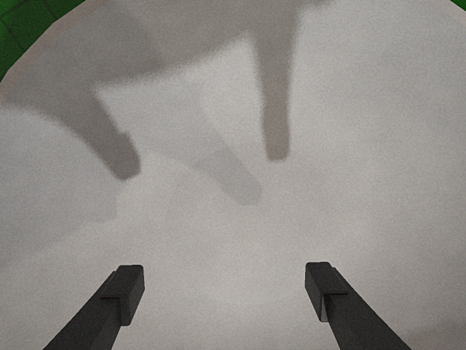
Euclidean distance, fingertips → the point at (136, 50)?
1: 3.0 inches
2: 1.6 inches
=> 1
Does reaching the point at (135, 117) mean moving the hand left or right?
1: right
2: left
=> 2
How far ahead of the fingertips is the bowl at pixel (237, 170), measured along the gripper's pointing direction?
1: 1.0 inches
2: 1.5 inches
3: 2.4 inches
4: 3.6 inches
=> 2
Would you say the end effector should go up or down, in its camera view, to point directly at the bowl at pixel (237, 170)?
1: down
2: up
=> 2
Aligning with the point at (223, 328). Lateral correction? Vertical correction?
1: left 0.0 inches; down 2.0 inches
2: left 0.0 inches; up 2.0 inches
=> 1
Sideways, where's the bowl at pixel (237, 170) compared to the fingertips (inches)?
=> Right 0.2 inches.
